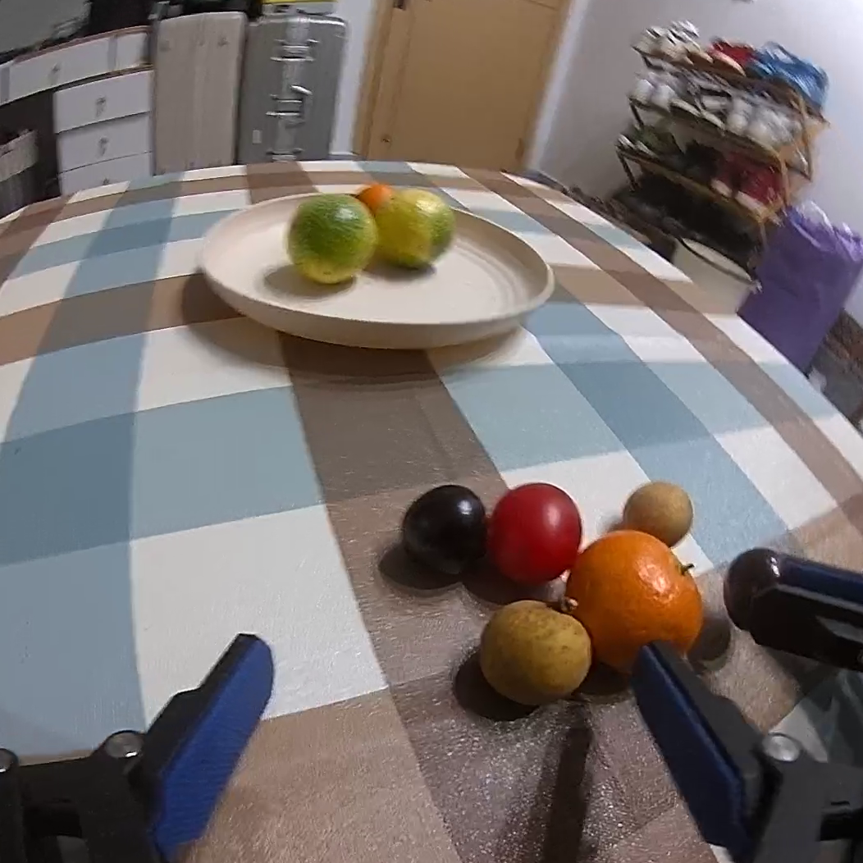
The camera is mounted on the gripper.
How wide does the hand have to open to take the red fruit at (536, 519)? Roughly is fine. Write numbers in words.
Three centimetres
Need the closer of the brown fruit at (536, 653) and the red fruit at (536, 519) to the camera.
The brown fruit
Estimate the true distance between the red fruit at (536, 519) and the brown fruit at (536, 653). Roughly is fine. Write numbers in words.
Four centimetres
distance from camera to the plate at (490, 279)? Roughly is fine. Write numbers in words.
Twenty-nine centimetres
